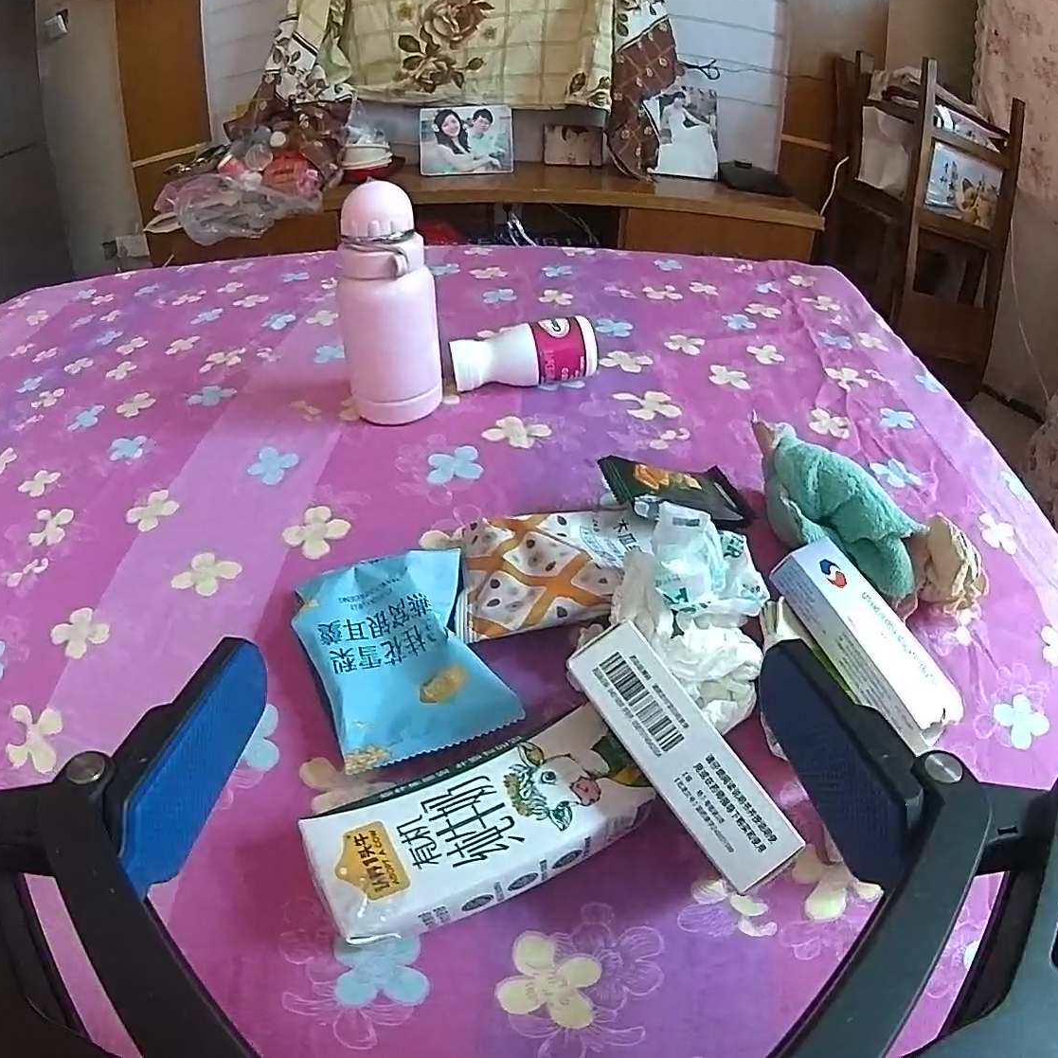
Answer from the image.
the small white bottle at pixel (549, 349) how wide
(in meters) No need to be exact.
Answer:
0.05 meters
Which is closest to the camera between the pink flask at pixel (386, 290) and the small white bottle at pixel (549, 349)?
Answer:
The pink flask
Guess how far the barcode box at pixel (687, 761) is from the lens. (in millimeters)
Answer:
163 millimeters
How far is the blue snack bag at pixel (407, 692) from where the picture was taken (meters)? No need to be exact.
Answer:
0.23 meters
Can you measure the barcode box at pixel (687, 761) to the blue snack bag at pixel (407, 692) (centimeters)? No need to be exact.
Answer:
12 centimeters
